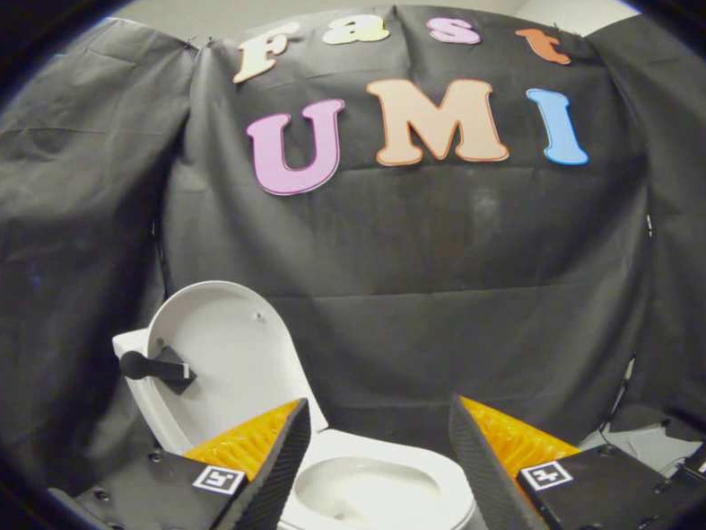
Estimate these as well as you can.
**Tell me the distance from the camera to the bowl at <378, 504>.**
It's 337 mm away.

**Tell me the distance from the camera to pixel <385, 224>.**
It's 715 mm away.

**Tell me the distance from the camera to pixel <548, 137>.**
It's 604 mm away.

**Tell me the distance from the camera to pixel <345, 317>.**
It's 745 mm away.

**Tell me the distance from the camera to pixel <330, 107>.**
It's 700 mm away.

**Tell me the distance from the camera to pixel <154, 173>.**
It's 721 mm away.

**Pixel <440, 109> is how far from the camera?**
Estimated at 643 mm.

